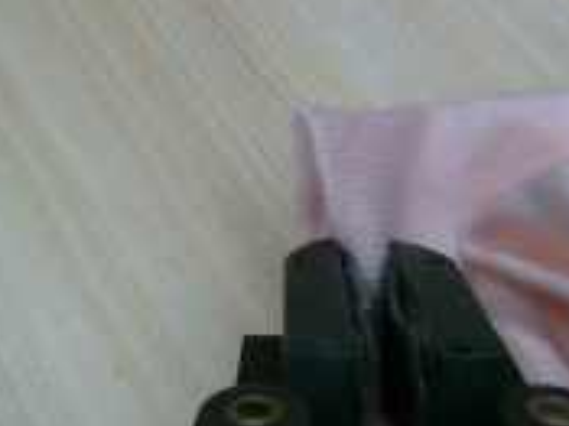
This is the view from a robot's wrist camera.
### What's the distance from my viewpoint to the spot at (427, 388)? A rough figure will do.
3 in.

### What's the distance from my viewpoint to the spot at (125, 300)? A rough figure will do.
5 in.

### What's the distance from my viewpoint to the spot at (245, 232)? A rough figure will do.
5 in.

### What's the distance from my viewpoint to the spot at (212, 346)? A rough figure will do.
5 in.

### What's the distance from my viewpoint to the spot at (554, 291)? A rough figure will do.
4 in.

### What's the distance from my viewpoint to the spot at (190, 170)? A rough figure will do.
5 in.

